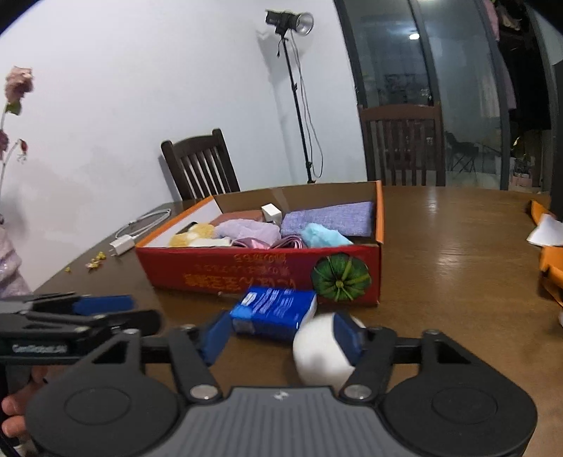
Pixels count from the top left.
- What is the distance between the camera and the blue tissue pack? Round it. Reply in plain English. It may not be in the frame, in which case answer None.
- The blue tissue pack is at a depth of 24 centimeters.
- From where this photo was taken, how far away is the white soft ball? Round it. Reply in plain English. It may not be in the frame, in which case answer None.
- The white soft ball lies at roughly 18 centimeters from the camera.
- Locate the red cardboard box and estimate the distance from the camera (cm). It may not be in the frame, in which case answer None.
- <246, 274>, 28 centimeters
